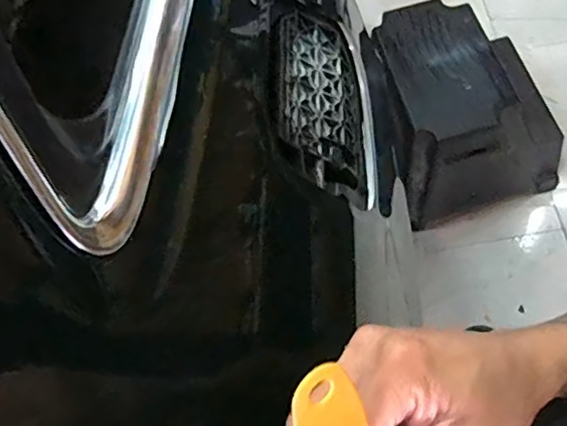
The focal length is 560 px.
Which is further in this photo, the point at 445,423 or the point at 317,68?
the point at 317,68

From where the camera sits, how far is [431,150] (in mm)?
1210

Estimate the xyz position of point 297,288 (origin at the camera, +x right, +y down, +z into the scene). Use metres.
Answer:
(0.012, 0.058, 0.448)

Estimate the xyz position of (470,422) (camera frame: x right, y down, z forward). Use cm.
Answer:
(7.3, 8.1, 22.0)

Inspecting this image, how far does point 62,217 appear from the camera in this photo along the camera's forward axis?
27.7 centimetres

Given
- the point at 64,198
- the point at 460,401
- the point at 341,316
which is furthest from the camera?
the point at 341,316

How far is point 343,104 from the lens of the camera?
489mm

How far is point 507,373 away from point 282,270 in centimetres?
23.6

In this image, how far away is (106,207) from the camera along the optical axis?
284 millimetres

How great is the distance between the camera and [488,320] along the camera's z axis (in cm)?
137.1

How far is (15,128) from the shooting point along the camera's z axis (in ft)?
0.871

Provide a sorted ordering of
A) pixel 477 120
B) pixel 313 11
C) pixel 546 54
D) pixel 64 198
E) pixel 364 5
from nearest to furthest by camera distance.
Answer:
pixel 64 198 < pixel 313 11 < pixel 477 120 < pixel 546 54 < pixel 364 5

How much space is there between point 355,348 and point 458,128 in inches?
39.79

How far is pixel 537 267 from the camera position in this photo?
1413 millimetres

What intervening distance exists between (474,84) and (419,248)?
0.439 meters

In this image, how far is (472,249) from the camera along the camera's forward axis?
141.9 cm

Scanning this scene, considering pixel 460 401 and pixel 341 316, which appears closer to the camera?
pixel 460 401

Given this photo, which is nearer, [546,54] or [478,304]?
[478,304]

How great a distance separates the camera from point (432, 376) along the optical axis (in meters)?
0.223

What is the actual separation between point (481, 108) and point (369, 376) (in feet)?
3.469

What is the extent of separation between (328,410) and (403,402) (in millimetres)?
41

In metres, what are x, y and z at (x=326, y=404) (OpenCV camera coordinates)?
(0.015, 0.064, 0.197)

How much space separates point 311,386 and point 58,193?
0.522 ft
